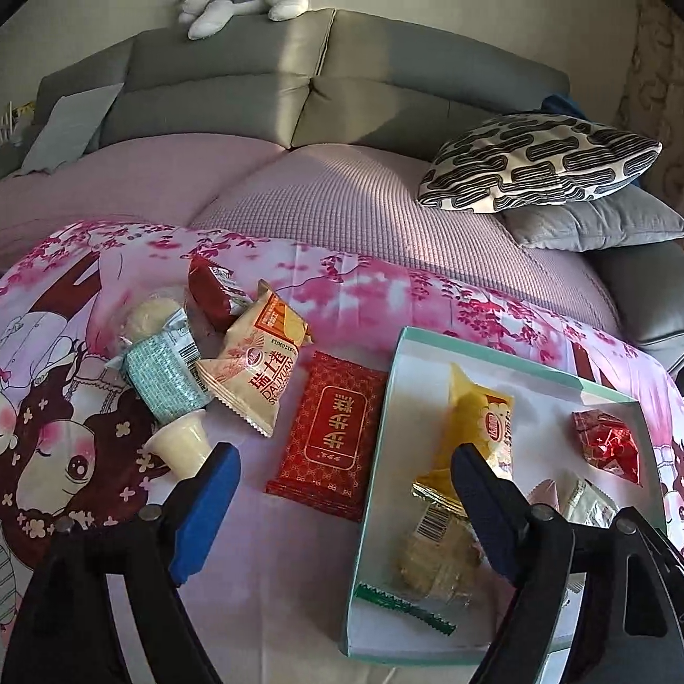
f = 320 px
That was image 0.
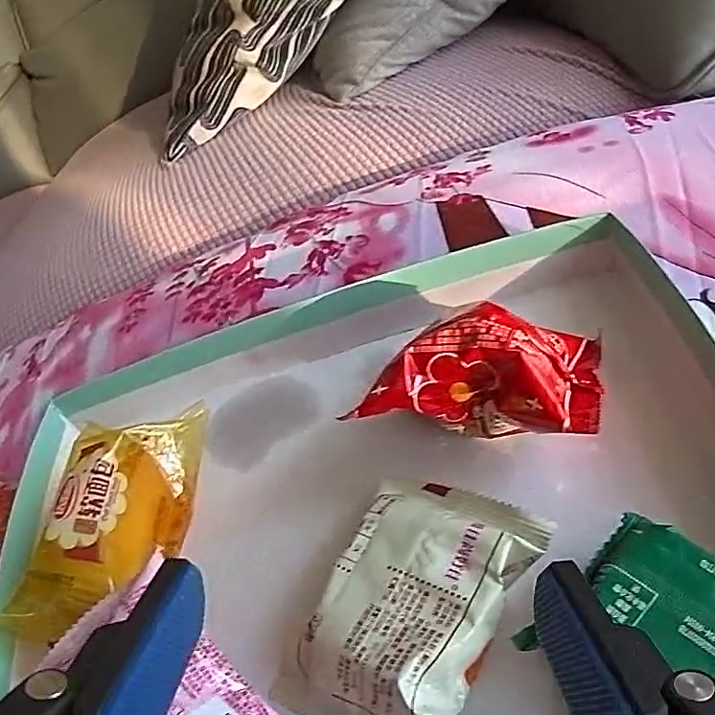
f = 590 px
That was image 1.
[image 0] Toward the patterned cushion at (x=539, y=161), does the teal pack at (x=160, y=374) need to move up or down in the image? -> up
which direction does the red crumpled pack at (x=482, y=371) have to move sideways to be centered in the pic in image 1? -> left
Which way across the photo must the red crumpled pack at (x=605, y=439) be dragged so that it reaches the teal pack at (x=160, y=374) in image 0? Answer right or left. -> left
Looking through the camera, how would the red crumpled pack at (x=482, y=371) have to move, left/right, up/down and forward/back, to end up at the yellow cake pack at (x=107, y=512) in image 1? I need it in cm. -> 12.6 to the left; 4.8 down; 0.6 forward
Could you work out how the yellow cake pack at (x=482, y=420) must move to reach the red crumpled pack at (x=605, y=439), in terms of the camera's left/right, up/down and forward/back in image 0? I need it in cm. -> 13.1 to the right; 2.8 down; 1.5 forward
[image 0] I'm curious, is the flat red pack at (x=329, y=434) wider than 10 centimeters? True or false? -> false
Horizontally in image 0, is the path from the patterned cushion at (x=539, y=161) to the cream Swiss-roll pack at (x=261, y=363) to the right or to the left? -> left
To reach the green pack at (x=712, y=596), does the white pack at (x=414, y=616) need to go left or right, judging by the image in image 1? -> right
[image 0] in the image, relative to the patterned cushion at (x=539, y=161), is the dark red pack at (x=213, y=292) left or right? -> left
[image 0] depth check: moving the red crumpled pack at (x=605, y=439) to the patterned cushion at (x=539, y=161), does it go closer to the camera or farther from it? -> farther
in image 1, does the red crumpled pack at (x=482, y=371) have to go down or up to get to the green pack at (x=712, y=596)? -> down
